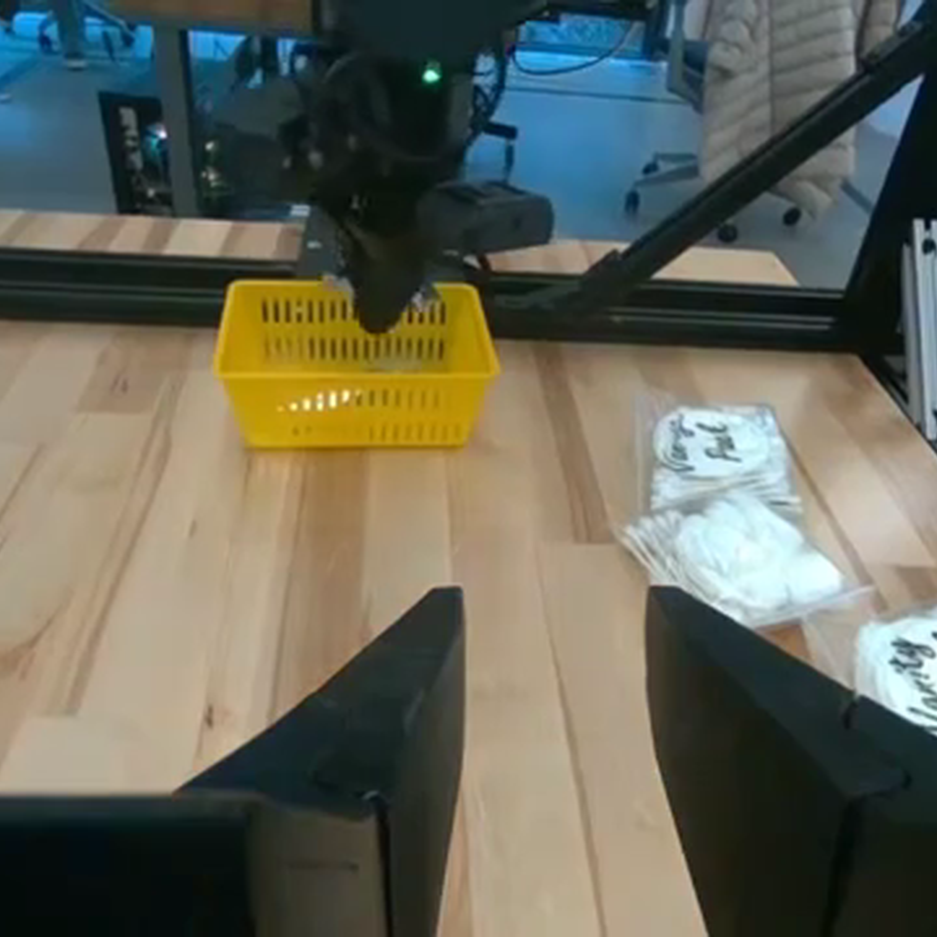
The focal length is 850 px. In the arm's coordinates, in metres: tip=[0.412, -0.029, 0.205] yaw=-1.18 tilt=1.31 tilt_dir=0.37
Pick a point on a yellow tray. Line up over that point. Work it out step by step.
Yellow tray: at (331, 386)
Spot straight below the gripper: below the image
Offset right in the image ≈ -0.087 m
Offset up in the image ≈ 0.322 m
Image right, in the arm's axes = (cos(yaw), sin(yaw)) = (cos(-1.18), sin(-1.18)) = (0.381, -0.925)
Image up, in the arm's axes = (-sin(yaw), cos(yaw)) = (0.925, 0.381)
Move = offset right * image right + offset up * image up = -0.087 * (0.381, -0.925) + 0.322 * (0.925, 0.381) = (0.265, 0.203) m
Target = tip + move = (0.412, -0.029) + (0.265, 0.203) = (0.677, 0.174) m
Distance to move = sqrt(0.265^2 + 0.203^2) = 0.334 m
Lined up before moving (within 0.02 m)? 0.334 >= 0.02, so no
